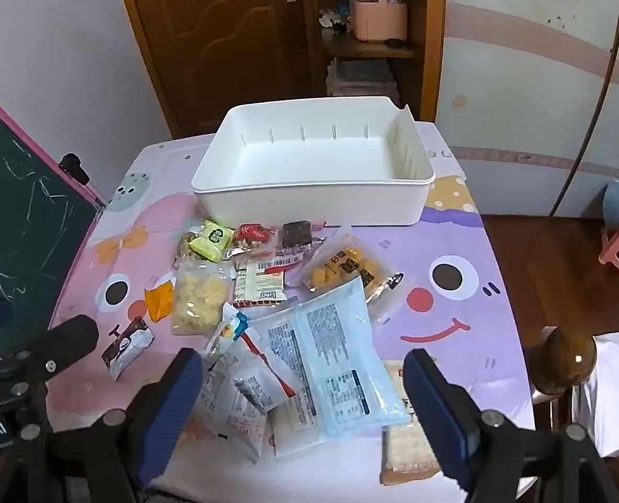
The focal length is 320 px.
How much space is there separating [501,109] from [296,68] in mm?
980

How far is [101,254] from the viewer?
459 millimetres

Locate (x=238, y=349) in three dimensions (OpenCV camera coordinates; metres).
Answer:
(-0.068, 0.094, 0.292)

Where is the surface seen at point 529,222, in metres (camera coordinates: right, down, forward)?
(1.059, -0.151, 1.271)

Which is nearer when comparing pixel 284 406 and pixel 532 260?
pixel 284 406

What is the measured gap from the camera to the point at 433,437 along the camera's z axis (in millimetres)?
79

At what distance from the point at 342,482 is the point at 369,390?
9.8cm

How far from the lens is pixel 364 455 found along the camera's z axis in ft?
0.839

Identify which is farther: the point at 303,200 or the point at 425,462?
the point at 303,200

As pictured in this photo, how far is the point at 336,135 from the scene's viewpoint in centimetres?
56.8

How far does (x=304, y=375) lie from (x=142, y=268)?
300 mm

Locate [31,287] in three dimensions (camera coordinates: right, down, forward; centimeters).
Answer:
(-61.4, 7.1, 50.5)

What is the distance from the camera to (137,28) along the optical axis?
3.756 feet

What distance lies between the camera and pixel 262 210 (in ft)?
1.348

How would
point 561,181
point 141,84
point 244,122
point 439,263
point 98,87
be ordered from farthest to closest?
point 141,84, point 561,181, point 98,87, point 244,122, point 439,263

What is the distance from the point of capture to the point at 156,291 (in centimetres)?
37.9

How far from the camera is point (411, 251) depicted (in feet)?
1.313

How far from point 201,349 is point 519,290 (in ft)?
3.948

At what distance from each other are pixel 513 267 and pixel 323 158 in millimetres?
1035

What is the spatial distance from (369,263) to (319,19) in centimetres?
122.8

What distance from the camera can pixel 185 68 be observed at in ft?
4.539

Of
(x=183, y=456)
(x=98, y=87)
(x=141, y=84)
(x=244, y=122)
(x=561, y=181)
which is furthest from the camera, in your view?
(x=141, y=84)
